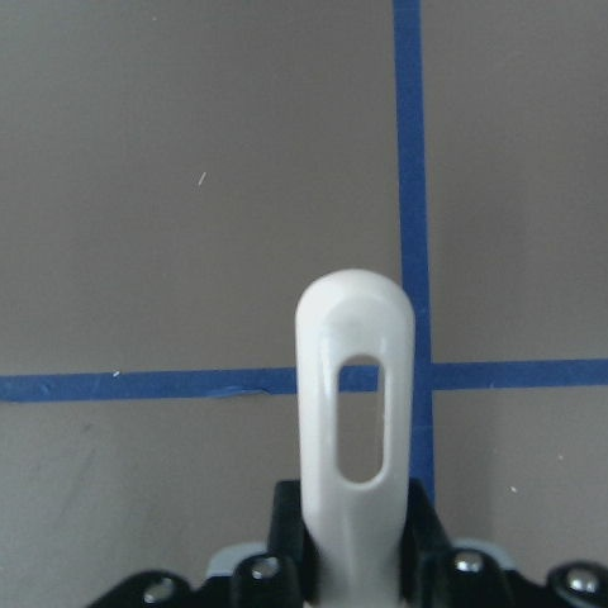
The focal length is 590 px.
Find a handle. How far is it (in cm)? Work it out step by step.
Pixel: (355, 313)
Endpoints: (300, 438), (408, 438)
Span in pixels = 408 - 300 = 108 px
Actual span: about 2.5 cm
Depth = focal length * actual span / span in pixels = 590 * 2.5 / 108 = 13.7 cm
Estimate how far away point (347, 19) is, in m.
0.212
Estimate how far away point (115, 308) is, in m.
0.212
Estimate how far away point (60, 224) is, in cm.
21.1
